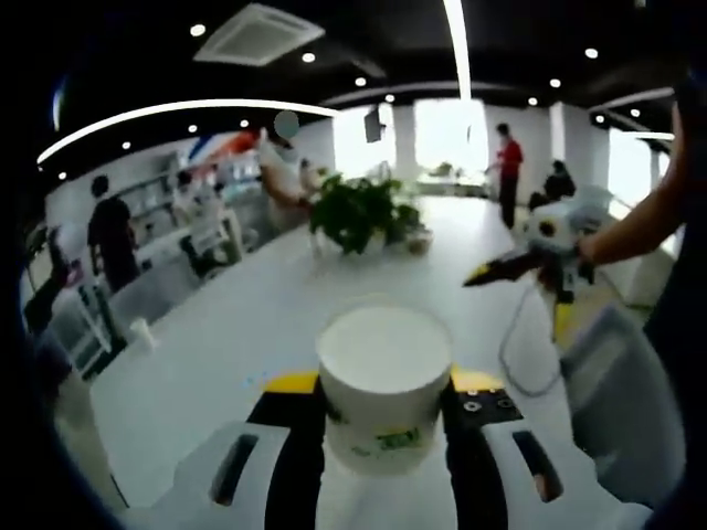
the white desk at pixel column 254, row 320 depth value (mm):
570
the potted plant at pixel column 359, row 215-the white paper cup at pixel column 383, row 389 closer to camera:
white paper cup
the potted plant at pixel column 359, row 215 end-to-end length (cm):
38.1
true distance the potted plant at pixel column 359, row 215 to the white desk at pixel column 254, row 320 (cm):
42.7
